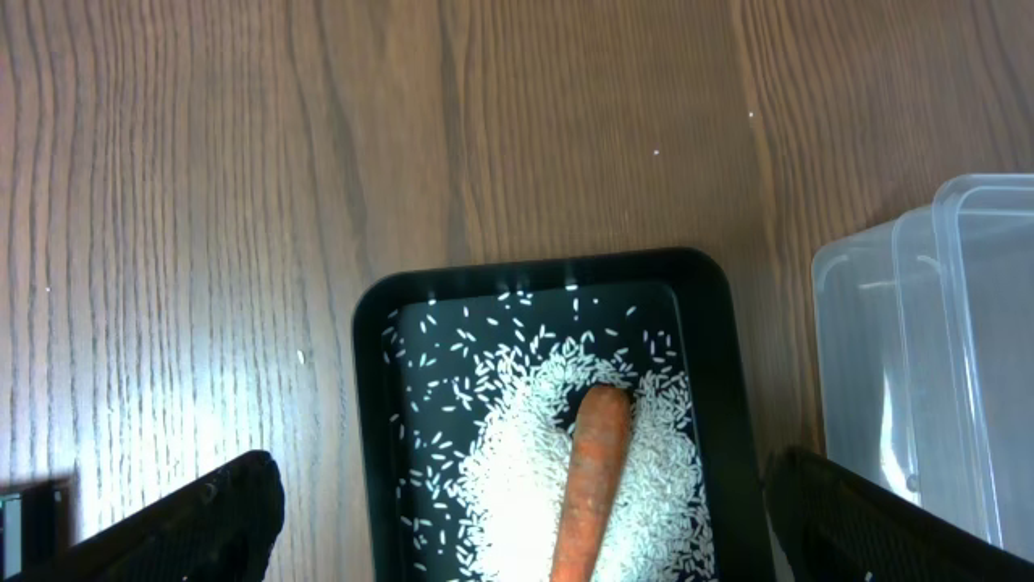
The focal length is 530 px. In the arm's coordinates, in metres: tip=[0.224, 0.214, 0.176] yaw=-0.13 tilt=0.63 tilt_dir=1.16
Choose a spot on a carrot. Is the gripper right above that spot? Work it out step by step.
Carrot: pixel (605, 411)
Spot straight below the gripper: (446, 405)
Error right in the picture: about 0.078 m
Error up in the picture: about -0.001 m
Picture right, in the arm's axes = (cos(yaw), sin(yaw)) = (cos(-0.13), sin(-0.13)) = (0.992, -0.130)
Picture up, in the arm's axes = (-sin(yaw), cos(yaw)) = (0.130, 0.992)
Move = error right * picture right + error up * picture up = 0.078 * (0.992, -0.130) + (-0.001) * (0.130, 0.992) = (0.077, -0.011) m
New position = tip + move = (0.224, 0.214) + (0.077, -0.011) = (0.301, 0.203) m
Distance to move = sqrt(0.077^2 + (-0.011)^2) = 0.078 m
Lined up (within 0.02 m)? 0.078 >= 0.02, so no
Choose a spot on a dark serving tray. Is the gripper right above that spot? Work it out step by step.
Dark serving tray: pixel (669, 282)
Spot straight below the gripper: (446, 405)
Error right in the picture: about 0.124 m
Error up in the picture: about 0.070 m
Picture right, in the arm's axes = (cos(yaw), sin(yaw)) = (cos(-0.13), sin(-0.13)) = (0.992, -0.130)
Picture up, in the arm's axes = (-sin(yaw), cos(yaw)) = (0.130, 0.992)
Move = error right * picture right + error up * picture up = 0.124 * (0.992, -0.130) + 0.070 * (0.130, 0.992) = (0.132, 0.053) m
New position = tip + move = (0.224, 0.214) + (0.132, 0.053) = (0.356, 0.267) m
Distance to move = sqrt(0.132^2 + 0.053^2) = 0.142 m
Lined up (within 0.02 m)? 0.142 >= 0.02, so no
